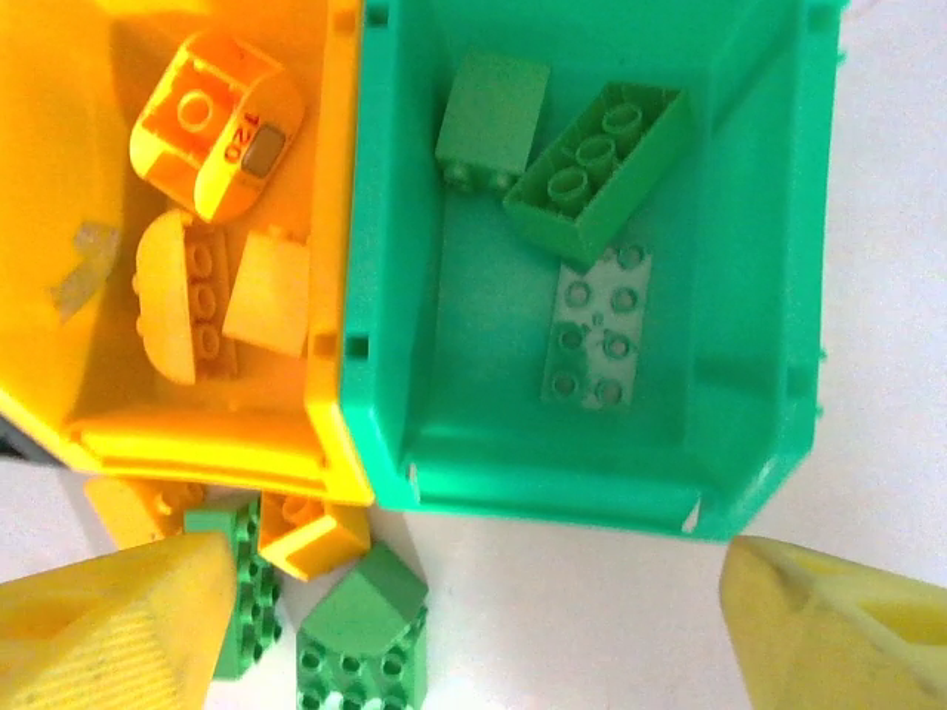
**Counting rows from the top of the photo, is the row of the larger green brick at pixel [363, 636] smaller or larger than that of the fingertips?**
The row number is larger for the larger green brick at pixel [363, 636].

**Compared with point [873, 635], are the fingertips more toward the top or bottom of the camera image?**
The fingertips are nearer the top of the camera image than point [873, 635].

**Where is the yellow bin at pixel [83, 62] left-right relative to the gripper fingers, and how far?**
13.7 centimeters left or so.

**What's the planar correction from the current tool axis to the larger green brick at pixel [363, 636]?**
In gripper coordinates, pointing the fingers straight at the larger green brick at pixel [363, 636] calls for a shift of 4.0 centimeters left and 11.1 centimeters down.

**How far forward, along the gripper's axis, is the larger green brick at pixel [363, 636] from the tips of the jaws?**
7.0 centimeters more.

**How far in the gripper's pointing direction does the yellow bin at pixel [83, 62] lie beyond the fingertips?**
The yellow bin at pixel [83, 62] is 15.3 centimeters ahead.

